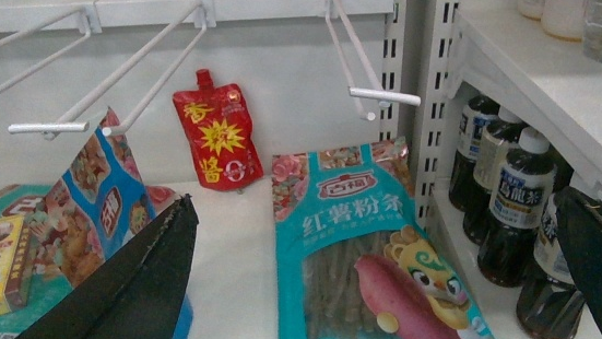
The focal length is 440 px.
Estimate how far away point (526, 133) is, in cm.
46.6
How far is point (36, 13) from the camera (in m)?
0.479
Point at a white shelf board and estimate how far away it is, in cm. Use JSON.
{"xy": [570, 93], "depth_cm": 35.5}
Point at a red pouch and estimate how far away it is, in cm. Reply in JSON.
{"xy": [213, 115], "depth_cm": 58.7}
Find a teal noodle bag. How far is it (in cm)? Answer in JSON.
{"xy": [369, 297], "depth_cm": 41.7}
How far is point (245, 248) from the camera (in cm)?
53.4
